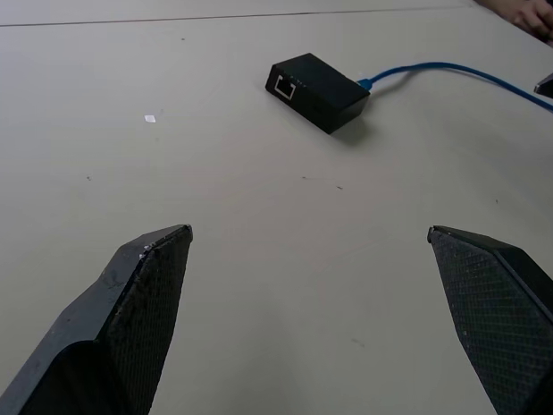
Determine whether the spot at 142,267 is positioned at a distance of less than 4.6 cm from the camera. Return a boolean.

false

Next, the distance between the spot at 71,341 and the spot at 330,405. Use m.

0.084 m

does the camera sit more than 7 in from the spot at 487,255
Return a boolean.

false

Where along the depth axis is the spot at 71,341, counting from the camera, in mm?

55 mm

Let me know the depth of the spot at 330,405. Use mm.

109 mm

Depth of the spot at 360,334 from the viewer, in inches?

5.1 in

